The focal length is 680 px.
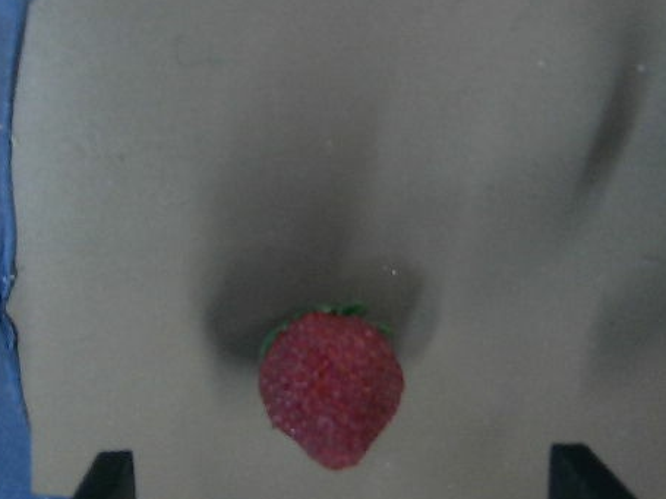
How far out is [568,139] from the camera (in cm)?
14.5

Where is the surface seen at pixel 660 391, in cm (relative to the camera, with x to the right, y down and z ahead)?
(8.3, 3.6, 18.1)

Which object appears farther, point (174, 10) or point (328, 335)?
point (328, 335)

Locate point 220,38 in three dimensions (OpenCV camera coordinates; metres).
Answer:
(-0.022, -0.040, 0.128)

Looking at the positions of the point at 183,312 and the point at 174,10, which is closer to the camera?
the point at 174,10

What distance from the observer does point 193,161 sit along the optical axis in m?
0.139

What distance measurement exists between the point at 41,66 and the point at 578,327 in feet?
0.440

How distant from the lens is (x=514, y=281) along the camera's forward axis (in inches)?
6.34

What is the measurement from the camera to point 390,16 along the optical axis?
12.9cm

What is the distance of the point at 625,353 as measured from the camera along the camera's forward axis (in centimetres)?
17.4

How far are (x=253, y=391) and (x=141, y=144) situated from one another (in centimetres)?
7.0

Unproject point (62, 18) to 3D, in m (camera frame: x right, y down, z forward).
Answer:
(-0.051, -0.043, 0.123)

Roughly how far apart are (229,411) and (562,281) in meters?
0.087

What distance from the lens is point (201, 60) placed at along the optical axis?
0.424ft

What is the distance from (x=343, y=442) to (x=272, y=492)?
5.7cm

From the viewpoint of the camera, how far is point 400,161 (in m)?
0.144

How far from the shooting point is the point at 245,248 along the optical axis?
0.151 m

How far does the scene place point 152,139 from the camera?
5.36 inches

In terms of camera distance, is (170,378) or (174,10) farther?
(170,378)

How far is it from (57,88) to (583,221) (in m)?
0.115

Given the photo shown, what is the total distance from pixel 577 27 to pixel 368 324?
0.245ft
